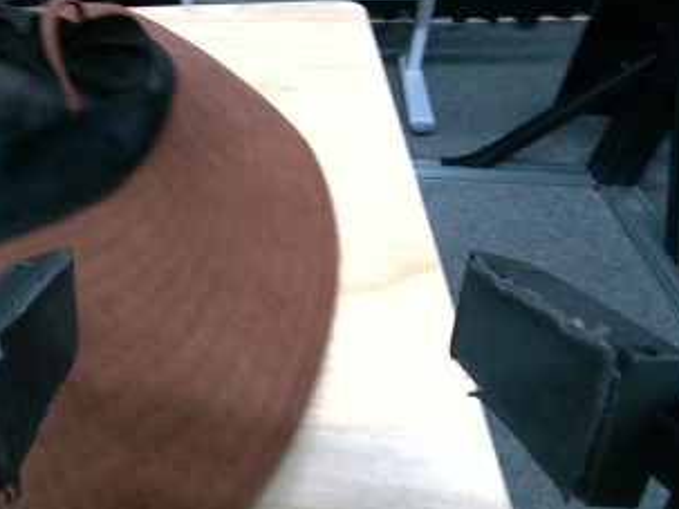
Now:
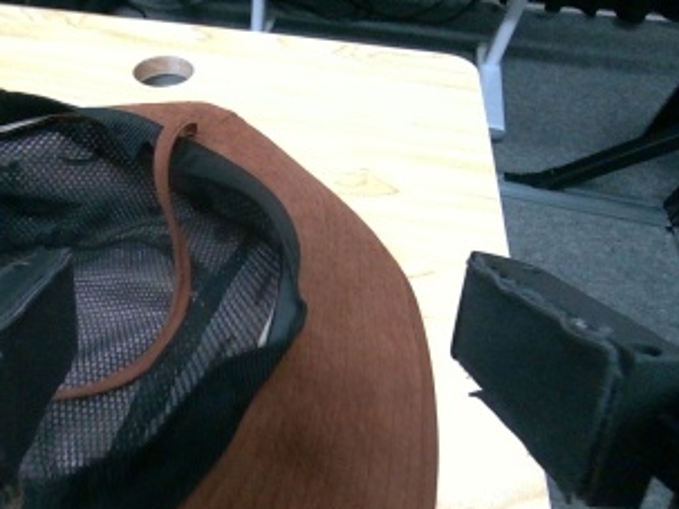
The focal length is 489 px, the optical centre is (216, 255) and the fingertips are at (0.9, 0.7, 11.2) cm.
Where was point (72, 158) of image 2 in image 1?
out of view
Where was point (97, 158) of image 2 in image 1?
[1, 60]
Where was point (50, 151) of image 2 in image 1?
out of view
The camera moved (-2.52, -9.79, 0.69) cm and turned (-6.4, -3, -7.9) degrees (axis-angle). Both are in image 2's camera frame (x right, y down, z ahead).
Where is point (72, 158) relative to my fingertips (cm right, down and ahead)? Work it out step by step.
Match in image 1: out of view, so can't triangulate
Estimated depth ≈ 23.6 cm
Right of the camera = (x − centre x) × depth ÷ focal length = (72 − 216) × 23.6 ÷ 489 = -6.9 cm
Down from the camera = (y − centre y) × depth ÷ focal length = (158 − 255) × 23.6 ÷ 489 = -4.7 cm
Offset = (right, down, depth) − fingertips = (-6.9, -4.7, 23.6) − (0.9, 0.7, 11.2) = (-7.8, -5.4, 12.4) cm
Between the fingers? no
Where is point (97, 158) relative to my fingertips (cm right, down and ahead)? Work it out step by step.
Match in image 1: (1, 60)
Lens distortion: small
With the camera's turn undone = (1, 60) rotated by (6.4, 3, 7.9) degrees = (53, -29)
Shift in y = -29 − 158 = -187 px
Pixels from centre = -29 − 255 = -284 px
Depth = (focal length × move down − pixels from centre × move ahead) ÷ shift = (489 × (-9.79) − (-284) × 0.69) ÷ (-187) = (-4787.31 − (-195.96)) ÷ (-187) = -4591.35 ÷ (-187) = 24.6 cm
Right of the camera = (x − centre x) × depth ÷ focal length = (97 − 216) × 24.6 ÷ 489 = -6.0 cm
Down from the camera = (y − centre y) × depth ÷ focal length = (158 − 255) × 24.6 ÷ 489 = -4.9 cm
Offset = (right, down, depth) − fingertips = (-6.0, -4.9, 24.6) − (0.9, 0.7, 11.2) = (-6.9, -5.6, 13.4) cm
Between the fingers? no
